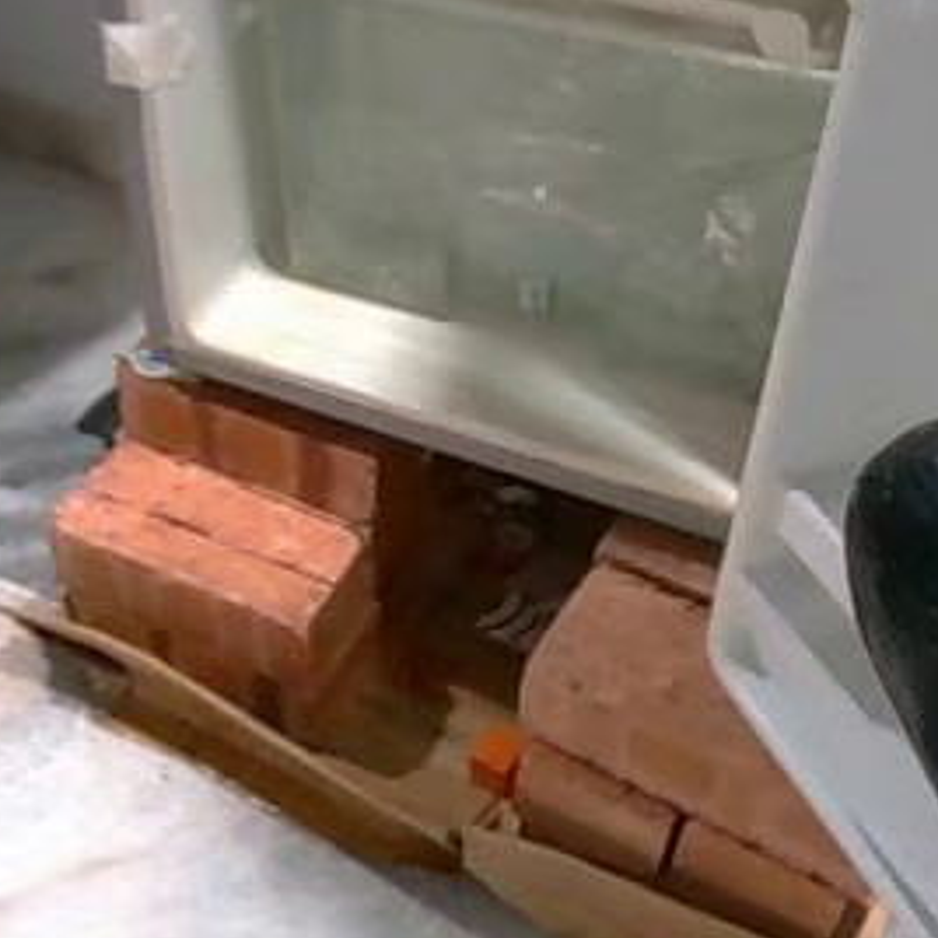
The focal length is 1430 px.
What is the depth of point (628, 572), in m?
0.823
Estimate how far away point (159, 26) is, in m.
0.780
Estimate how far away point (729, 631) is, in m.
0.634
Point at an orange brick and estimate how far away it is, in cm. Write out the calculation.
Position in the image: (572, 810)
Opposite edges: (519, 781), (666, 854)
Apparent size = √((666 - 519)² + (854 - 781)²) = 164 px
True size ≈ 9.1 cm
Distance from the camera = focal length × true size / apparent size = 1430 × 9.1 / 164 = 79.3 cm
